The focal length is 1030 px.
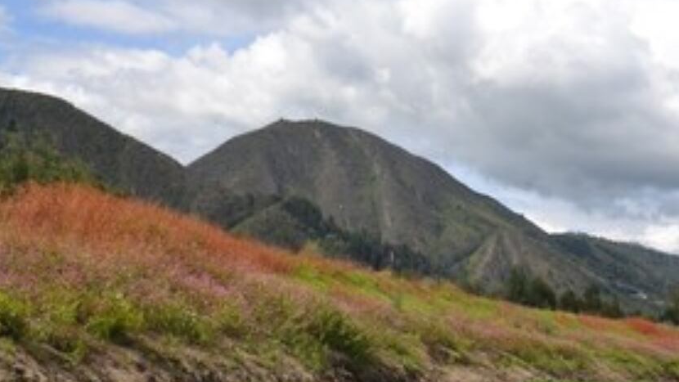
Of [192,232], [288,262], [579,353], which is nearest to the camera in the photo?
[192,232]

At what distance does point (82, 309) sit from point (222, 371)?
9.36 feet

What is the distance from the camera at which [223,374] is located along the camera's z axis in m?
17.7

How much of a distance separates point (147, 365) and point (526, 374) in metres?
17.2

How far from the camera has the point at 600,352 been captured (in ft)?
128

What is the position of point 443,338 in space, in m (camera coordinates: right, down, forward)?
(2.94, 4.18, 29.10)

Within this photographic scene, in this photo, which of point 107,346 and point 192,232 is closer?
point 107,346

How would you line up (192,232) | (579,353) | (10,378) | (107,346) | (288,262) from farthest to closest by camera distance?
(579,353)
(288,262)
(192,232)
(107,346)
(10,378)

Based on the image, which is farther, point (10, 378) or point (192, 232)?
point (192, 232)

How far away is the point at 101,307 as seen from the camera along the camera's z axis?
1634cm

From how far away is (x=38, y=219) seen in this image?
21.0 metres

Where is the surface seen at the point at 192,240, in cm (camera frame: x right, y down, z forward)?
(-356, 120, 2488)

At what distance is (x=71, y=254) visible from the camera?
17.8m

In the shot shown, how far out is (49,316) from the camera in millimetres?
15250

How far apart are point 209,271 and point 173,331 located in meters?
4.51

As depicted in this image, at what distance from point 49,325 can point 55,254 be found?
288 cm

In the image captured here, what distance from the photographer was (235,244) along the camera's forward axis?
28.1m

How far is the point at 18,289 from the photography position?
1544 cm

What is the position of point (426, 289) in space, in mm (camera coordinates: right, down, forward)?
(3395, 3865, 40370)

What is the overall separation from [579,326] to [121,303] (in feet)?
103

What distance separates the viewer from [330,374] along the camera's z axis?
21582 millimetres

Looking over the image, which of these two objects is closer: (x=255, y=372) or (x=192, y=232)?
(x=255, y=372)

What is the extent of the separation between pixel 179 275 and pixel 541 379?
14789mm
